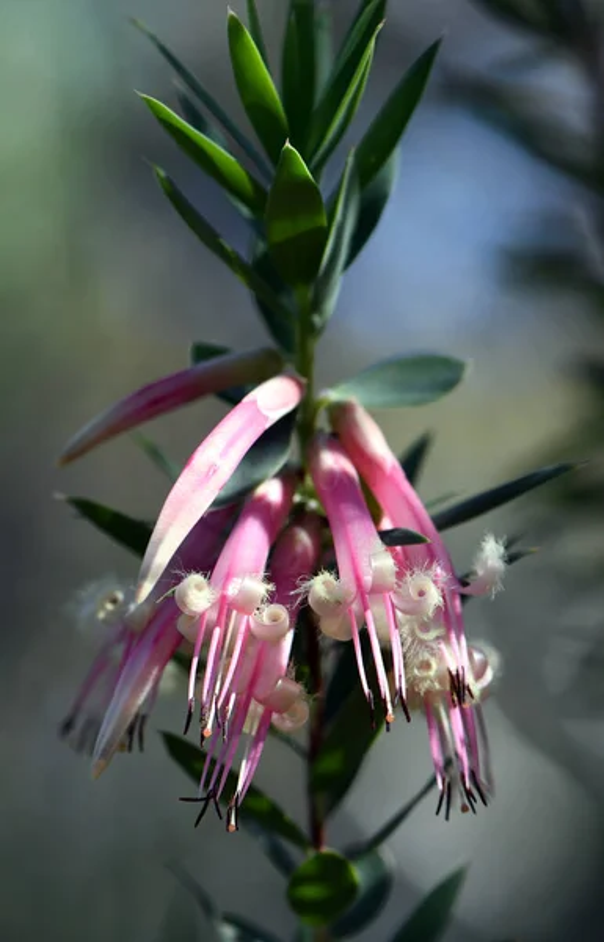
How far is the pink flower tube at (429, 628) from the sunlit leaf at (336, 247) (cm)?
4 cm
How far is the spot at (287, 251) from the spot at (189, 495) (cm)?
3 cm
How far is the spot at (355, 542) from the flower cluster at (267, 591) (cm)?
1 cm
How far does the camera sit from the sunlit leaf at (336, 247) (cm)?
15 cm
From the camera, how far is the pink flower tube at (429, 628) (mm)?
143 mm
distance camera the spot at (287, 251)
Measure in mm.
145 mm
